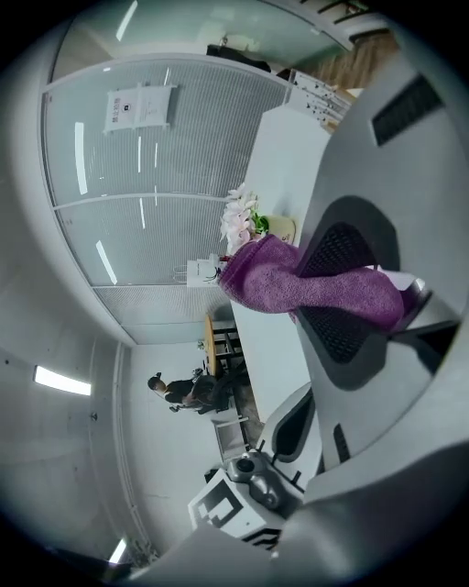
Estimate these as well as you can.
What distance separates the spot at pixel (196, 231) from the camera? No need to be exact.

48 inches

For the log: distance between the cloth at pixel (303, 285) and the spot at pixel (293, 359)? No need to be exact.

13 inches

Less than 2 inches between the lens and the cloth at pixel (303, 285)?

no

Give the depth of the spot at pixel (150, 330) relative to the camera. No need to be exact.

99 inches

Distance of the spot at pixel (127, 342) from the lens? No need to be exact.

110 inches

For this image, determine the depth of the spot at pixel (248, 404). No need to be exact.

86 inches

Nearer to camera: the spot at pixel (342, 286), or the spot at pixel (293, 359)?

the spot at pixel (342, 286)

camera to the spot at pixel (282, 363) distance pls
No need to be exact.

15 inches

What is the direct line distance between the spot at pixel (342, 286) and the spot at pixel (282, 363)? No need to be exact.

15 inches

